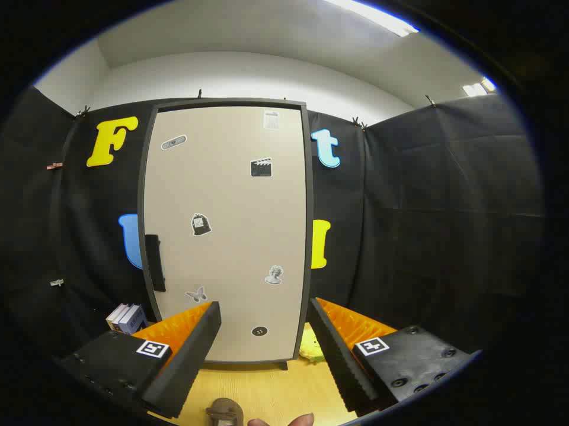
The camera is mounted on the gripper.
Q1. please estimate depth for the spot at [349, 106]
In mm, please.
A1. 1420 millimeters

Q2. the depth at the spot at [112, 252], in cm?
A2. 62.0 centimeters

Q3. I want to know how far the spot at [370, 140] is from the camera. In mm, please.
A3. 1143 millimeters

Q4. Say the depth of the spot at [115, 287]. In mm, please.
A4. 599 millimeters

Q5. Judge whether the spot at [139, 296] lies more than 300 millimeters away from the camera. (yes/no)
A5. yes

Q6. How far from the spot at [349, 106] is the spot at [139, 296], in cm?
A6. 214.2 centimeters

